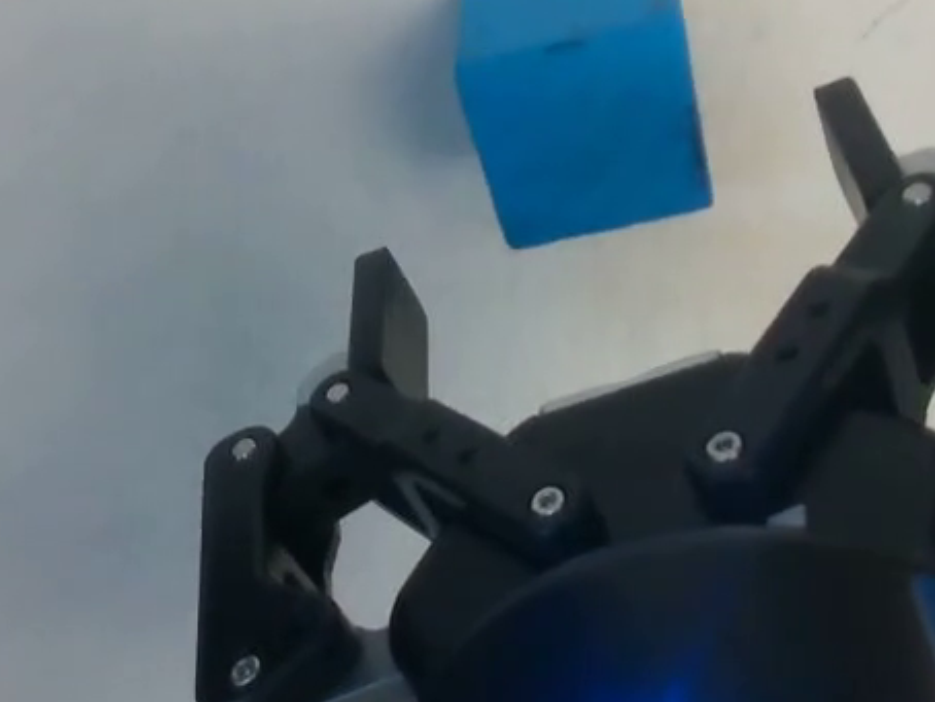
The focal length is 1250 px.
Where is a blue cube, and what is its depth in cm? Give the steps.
Location: (573, 60)
Edges: (465, 112), (689, 64)
Size in the image = sqrt((689 - 465)^2 + (112 - 64)^2) = 229 px
Real size ≈ 4.8 cm
Distance = focal length * real size / size in the image = 1250 * 4.8 / 229 = 26.2 cm
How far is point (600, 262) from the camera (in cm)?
35.8
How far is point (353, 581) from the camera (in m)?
0.448
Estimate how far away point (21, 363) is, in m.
0.390
